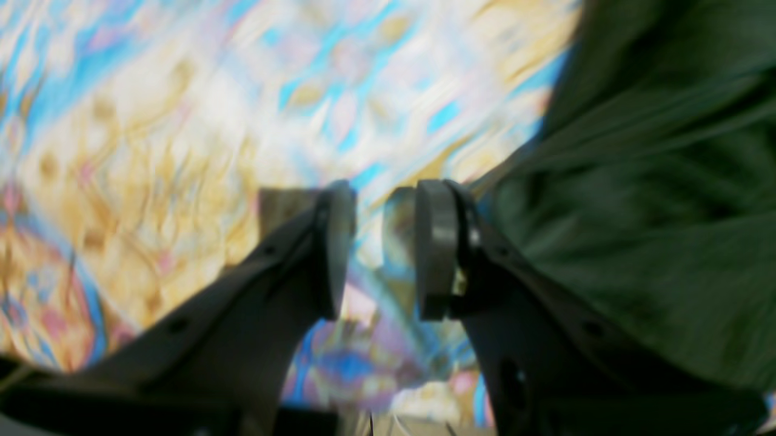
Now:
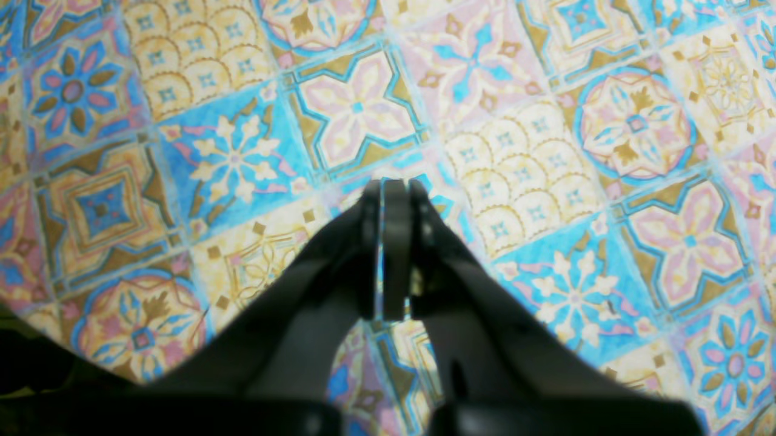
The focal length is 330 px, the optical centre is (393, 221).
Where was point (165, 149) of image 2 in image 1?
out of view
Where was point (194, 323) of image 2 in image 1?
[64, 276]
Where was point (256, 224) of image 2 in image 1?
[96, 96]
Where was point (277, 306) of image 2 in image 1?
on the gripper
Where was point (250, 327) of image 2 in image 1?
on the gripper
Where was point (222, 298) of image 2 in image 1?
[91, 231]
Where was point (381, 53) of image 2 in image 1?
out of view
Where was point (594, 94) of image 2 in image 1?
out of view
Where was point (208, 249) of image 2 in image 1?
[34, 158]
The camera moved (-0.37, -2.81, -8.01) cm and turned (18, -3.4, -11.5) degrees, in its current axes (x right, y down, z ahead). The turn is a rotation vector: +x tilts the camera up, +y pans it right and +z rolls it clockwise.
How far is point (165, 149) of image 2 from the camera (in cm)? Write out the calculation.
Match in image 1: out of view, so can't triangulate
Depth by eye ≈ 22.4 cm
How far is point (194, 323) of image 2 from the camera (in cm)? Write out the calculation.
Match in image 1: (64, 276)
Lens distortion: small
Corrected for the turn = (64, 276) rotated by (-18, 3.4, 11.5) degrees = (65, 315)
Parallax in x = 65 − 194 = -129 px
Pixels from centre = 65 − 393 = -328 px
Depth = (focal length × move right − pixels from centre × move ahead) ÷ parallax = (330 × (-0.37) − (-328) × (-8.01)) ÷ (-129) = (-122.1 − 2627.28) ÷ (-129) = -2749.38 ÷ (-129) = 21.3 cm
